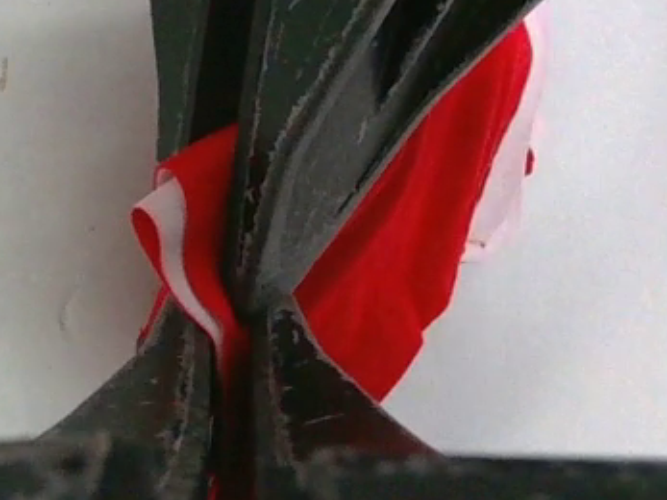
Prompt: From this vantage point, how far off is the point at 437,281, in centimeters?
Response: 17.7 centimeters.

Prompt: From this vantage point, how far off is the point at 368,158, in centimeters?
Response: 12.6 centimeters.

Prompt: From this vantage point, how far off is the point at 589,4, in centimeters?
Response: 41.5 centimeters.

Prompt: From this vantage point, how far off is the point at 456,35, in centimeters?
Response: 12.9 centimeters.

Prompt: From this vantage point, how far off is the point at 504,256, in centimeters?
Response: 34.7 centimeters.

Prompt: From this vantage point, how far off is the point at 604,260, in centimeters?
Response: 43.0 centimeters.

